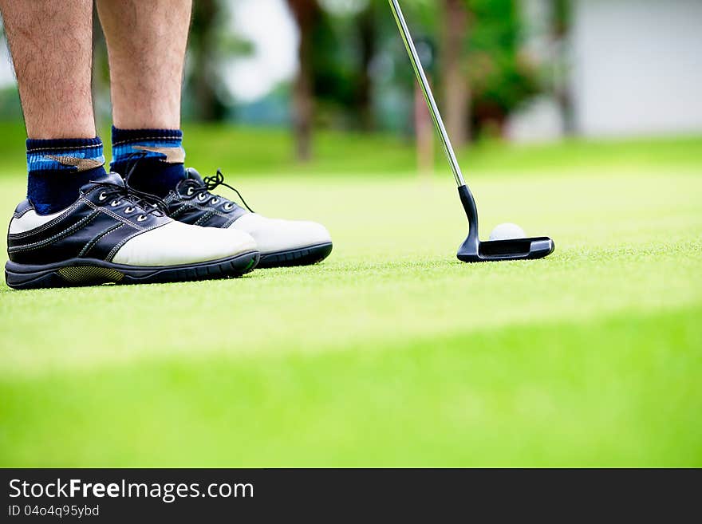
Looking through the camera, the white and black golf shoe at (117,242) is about 1.5 m away.
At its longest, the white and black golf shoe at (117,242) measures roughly 0.3 m.
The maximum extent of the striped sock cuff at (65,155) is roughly 0.1 m.
